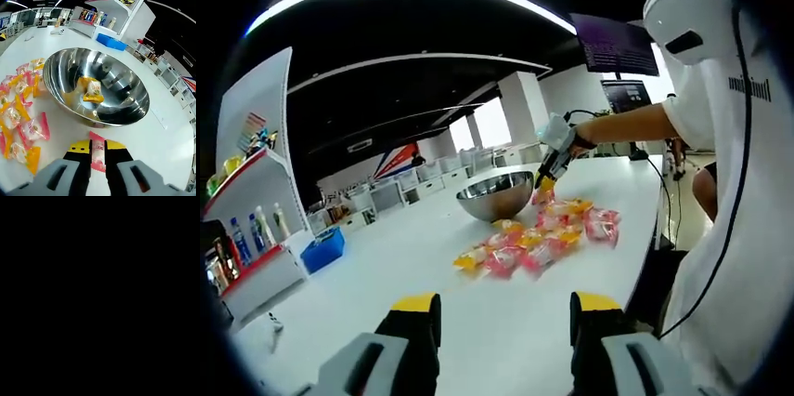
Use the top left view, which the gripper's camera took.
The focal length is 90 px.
The estimated depth of the pink-wrapped marshmallow near (97, 153) from the camera is 13.3 cm.
Seen from the camera, the steel bowl near (129, 106) lies at a depth of 16.4 cm.
For the blue tray near (112, 42) versus point (30, 69), the deeper object is the blue tray near (112, 42).
The depth of point (141, 31) is 204.8 cm.
